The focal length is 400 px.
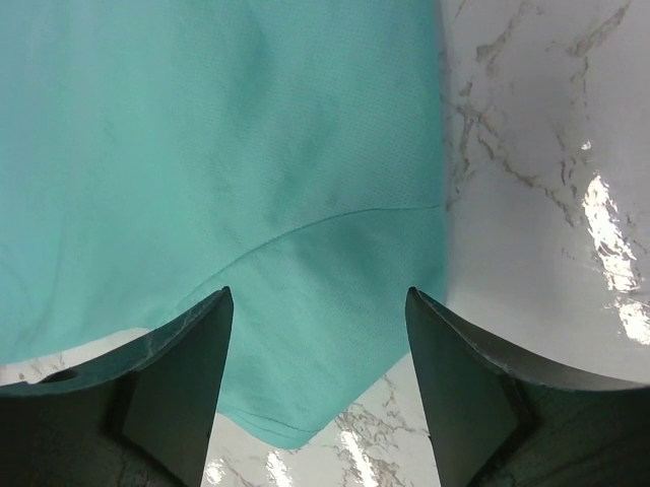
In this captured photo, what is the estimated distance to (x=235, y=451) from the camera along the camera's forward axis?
25.7 cm

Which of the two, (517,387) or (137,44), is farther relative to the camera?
(137,44)

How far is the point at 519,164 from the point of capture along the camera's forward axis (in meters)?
0.135

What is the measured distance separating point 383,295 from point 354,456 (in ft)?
0.323

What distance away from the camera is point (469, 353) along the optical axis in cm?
8.7

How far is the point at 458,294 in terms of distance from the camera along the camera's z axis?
15.9cm

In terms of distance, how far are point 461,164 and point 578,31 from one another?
51 millimetres

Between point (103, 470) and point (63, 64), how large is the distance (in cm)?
23.0

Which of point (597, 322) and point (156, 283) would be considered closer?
point (597, 322)

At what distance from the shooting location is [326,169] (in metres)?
0.167

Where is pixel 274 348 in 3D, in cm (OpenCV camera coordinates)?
(-2.6, 5.6, 21.3)

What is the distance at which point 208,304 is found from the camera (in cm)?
12.6

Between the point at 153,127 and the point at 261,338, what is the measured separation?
12.4cm

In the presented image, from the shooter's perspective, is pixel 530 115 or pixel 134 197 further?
pixel 134 197

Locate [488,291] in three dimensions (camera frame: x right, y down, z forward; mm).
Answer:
(64, 18, 153)

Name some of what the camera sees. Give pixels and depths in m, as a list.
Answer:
- sleeve [317, 317]: 0.193 m

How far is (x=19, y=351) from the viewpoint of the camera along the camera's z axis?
0.354 meters

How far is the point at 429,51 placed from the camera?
137 millimetres
